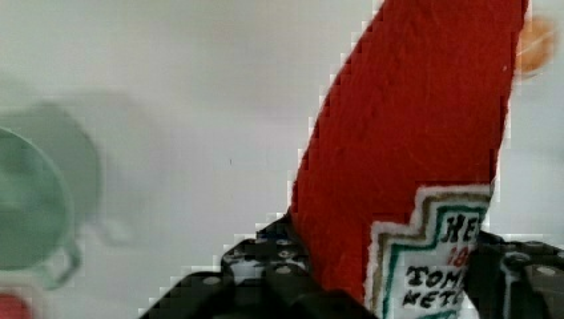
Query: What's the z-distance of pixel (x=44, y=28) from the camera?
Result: 35.1 centimetres
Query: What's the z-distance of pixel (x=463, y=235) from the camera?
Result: 12.2 centimetres
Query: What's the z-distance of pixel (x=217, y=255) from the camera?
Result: 34.9 centimetres
